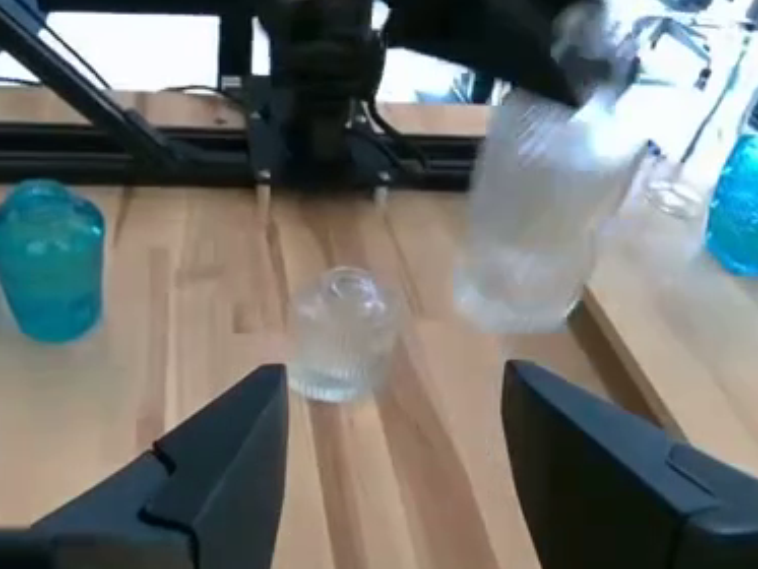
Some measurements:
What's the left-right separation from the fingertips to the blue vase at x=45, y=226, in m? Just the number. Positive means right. -0.18
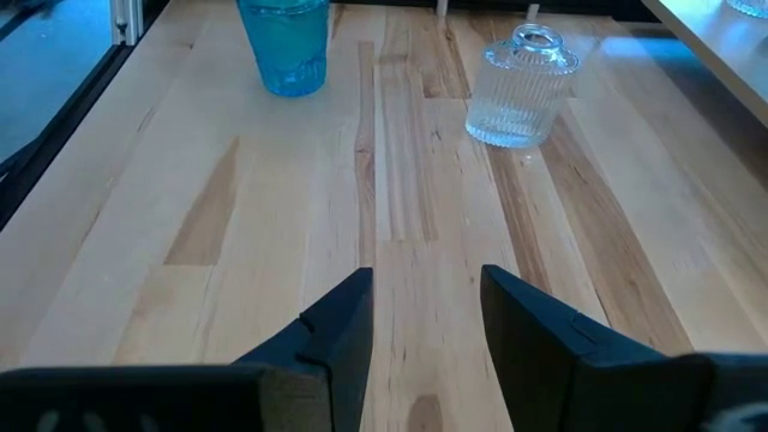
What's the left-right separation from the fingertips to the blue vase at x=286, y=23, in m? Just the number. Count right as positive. -0.09
